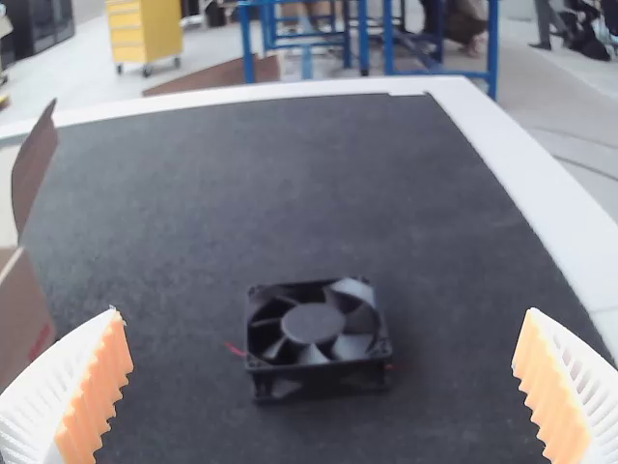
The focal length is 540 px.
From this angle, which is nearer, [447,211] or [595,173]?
[447,211]

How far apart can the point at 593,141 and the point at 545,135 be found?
0.370 metres

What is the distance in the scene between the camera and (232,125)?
827 mm

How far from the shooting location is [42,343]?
1.194ft

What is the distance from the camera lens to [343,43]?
3945 mm

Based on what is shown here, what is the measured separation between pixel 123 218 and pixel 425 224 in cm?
33.3

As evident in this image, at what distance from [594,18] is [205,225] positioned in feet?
21.708

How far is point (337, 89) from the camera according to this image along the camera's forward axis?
99.0cm

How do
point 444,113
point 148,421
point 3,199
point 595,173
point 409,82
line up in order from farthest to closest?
1. point 595,173
2. point 409,82
3. point 444,113
4. point 3,199
5. point 148,421

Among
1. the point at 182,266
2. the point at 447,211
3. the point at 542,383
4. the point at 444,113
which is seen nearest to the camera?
the point at 542,383

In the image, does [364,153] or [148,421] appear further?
[364,153]

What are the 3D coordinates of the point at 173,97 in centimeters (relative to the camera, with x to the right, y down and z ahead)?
(-29.7, -30.5, 103.6)

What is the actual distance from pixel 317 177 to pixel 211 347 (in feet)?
0.993

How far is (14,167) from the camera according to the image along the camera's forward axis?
299 millimetres

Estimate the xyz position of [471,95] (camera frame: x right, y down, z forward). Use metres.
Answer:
(0.302, -0.289, 0.963)

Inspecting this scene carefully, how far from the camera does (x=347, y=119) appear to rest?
0.820m

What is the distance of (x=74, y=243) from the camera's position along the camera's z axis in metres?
0.532

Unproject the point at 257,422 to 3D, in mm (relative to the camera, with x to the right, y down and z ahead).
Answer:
(-38, 114, 322)

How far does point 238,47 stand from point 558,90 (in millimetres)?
3042

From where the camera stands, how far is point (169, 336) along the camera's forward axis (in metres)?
0.397

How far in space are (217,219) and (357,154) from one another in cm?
22.8

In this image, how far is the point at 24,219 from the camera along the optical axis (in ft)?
1.186

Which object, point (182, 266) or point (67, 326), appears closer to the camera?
point (67, 326)
